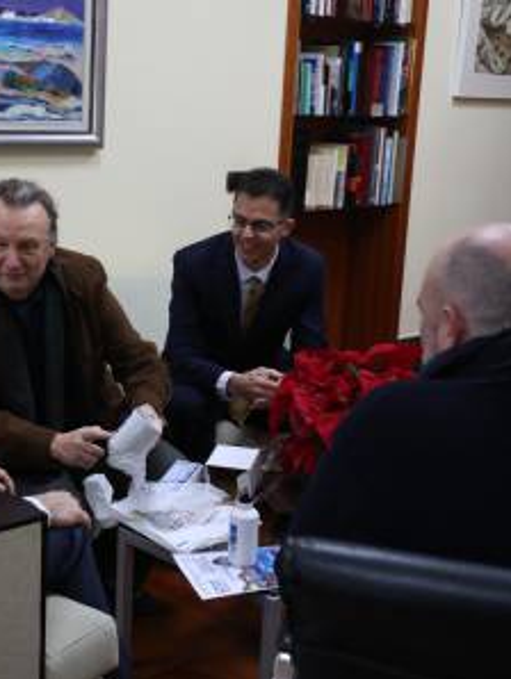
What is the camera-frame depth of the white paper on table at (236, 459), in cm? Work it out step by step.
Edge pixels: (209, 456), (256, 460)
Actual size across the line of sight ≈ 11.9 cm
Size in the image = √((256 − 209)² + (460 − 456)²) = 47 px
Focal length ≈ 1060 px
Depth = focal length × actual size / size in the image = 1060 × 11.9 / 47 = 268.4 cm
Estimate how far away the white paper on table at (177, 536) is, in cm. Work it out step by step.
Edge pixels: (114, 509), (231, 506)
Actual size across the line of sight ≈ 27.1 cm
Size in the image = √((231 − 114)² + (509 − 506)²) = 117 px
Depth = focal length × actual size / size in the image = 1060 × 27.1 / 117 = 245.5 cm
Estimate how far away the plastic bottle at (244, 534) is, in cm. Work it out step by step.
Edge pixels: (246, 501), (242, 568)
Actual size across the line of sight ≈ 14.2 cm
Size in the image = √((246 − 242)² + (568 − 501)²) = 67 px
Depth = focal length × actual size / size in the image = 1060 × 14.2 / 67 = 224.7 cm
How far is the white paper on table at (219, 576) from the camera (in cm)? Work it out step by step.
Edge pixels: (174, 562), (278, 551)
Actual size across the line of sight ≈ 21.9 cm
Size in the image = √((278 − 174)² + (562 − 551)²) = 105 px
Depth = focal length × actual size / size in the image = 1060 × 21.9 / 105 = 221.1 cm
